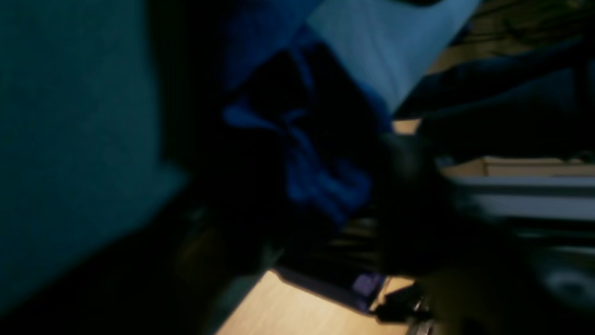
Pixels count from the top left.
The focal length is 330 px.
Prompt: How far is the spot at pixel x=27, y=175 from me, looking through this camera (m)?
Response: 0.071

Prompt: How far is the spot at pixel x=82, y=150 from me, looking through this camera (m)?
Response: 0.077

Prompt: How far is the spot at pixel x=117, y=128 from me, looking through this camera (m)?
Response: 0.082

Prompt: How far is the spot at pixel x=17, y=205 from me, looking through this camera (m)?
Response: 0.070

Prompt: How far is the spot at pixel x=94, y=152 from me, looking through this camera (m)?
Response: 0.079

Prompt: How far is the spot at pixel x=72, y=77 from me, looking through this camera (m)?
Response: 0.076

